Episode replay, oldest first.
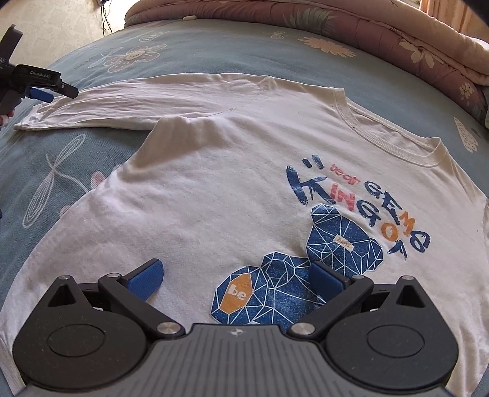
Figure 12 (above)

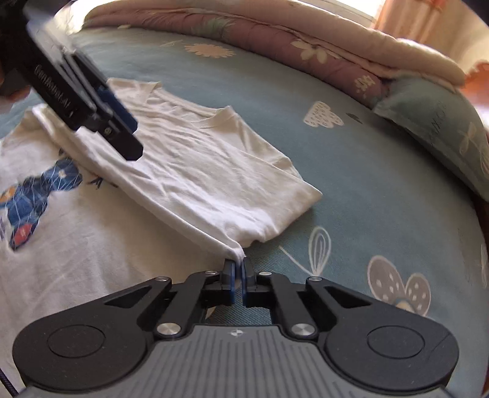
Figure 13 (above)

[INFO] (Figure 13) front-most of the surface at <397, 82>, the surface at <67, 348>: the surface at <67, 348>
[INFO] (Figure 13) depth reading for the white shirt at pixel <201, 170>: 8.6in
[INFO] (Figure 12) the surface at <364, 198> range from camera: 7.0in
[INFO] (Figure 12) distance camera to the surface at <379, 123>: 9.4in
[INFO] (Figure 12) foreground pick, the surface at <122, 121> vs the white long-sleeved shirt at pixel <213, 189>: the white long-sleeved shirt at pixel <213, 189>
